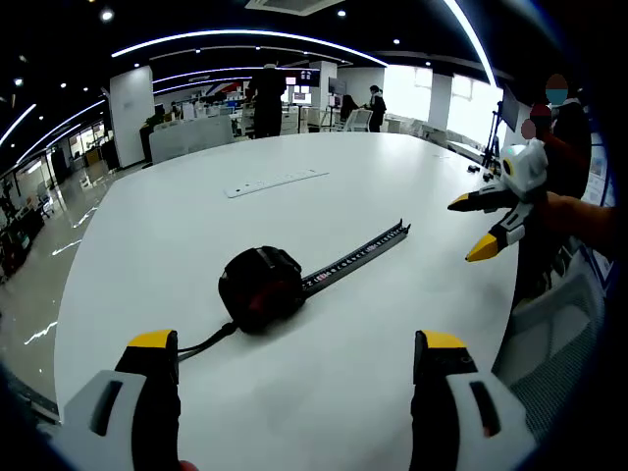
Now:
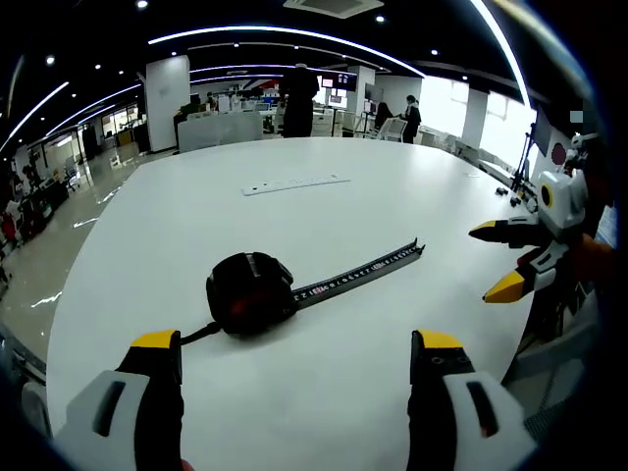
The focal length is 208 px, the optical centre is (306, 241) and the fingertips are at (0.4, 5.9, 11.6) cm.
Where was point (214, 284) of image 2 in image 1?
[229, 282]
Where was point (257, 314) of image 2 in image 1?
[272, 307]
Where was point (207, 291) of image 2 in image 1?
[220, 292]
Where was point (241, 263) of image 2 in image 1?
[254, 257]
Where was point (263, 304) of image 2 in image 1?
[278, 295]
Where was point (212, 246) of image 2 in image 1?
[207, 251]
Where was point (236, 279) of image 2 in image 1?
[252, 273]
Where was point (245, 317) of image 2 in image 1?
[262, 311]
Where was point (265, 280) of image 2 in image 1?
[279, 270]
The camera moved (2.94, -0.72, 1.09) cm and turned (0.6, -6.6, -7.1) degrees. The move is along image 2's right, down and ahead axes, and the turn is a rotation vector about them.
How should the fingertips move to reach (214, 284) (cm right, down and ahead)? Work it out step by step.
In image 1: (229, 282)
Lens distortion: small
Without the rotation = (229, 282) rotated by (-0.6, 6.6, 7.1) degrees = (251, 275)
Disparity in x = 251 - 214 = 37 px
Pixels from centre = 251 - 306 = -55 px
Depth = (focal length * move right - pixels from centre * move ahead) / disparity = (208 * 2.94 - (-55) * 1.09) / 37 = (611.52 - (-59.95)) / 37 = 671.47 / 37 = 18.1 cm
Right of the camera ≈ -8.8 cm
Down from the camera ≈ 4.1 cm
From the fingertips = (right, down, depth) - fingertips = (-8.8, 4.1, 18.1) - (0.4, 5.9, 11.6) = (-9.2, -1.8, 6.5) cm
Would closing now pinch that exact spot? no
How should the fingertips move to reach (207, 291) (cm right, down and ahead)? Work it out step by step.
In image 1: (220, 292)
Lens distortion: too large to triangulate
Depth ≈ 18.9 cm
Right of the camera ≈ -10.0 cm
Down from the camera ≈ 5.1 cm
From the fingertips = (right, down, depth) - fingertips = (-10.0, 5.1, 18.9) - (0.4, 5.9, 11.6) = (-10.4, -0.8, 7.3) cm
Would closing now pinch that exact spot? no
